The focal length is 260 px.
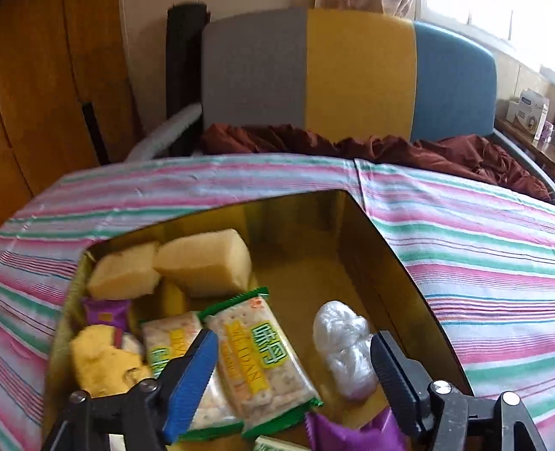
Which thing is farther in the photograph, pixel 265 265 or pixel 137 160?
pixel 137 160

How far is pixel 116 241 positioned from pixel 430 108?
0.976 meters

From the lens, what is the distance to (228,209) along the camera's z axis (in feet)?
0.777

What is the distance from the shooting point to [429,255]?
0.798 feet

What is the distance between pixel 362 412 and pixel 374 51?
3.134 feet

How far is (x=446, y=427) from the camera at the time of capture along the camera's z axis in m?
0.042

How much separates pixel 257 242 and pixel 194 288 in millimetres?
85

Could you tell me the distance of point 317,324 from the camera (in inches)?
6.30

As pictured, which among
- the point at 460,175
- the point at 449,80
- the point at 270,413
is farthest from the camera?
the point at 449,80

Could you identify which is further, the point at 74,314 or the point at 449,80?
the point at 449,80

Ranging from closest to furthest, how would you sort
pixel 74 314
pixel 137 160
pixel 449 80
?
pixel 74 314 → pixel 137 160 → pixel 449 80

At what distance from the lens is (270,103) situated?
2.773 feet

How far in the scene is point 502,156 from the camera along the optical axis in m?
0.532

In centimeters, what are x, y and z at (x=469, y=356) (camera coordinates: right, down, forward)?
(15.9, 10.3, 15.2)

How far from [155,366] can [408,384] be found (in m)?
0.157

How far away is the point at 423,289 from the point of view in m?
0.214

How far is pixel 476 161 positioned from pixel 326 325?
0.575 metres

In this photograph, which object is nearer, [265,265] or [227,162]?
[265,265]

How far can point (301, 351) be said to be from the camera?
0.586ft

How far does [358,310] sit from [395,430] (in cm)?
10.9

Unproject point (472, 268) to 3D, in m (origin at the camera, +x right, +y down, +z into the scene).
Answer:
(0.215, 0.039, 0.227)

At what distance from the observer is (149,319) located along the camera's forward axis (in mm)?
205

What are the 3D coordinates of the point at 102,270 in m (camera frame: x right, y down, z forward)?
(-0.154, 0.033, 0.189)
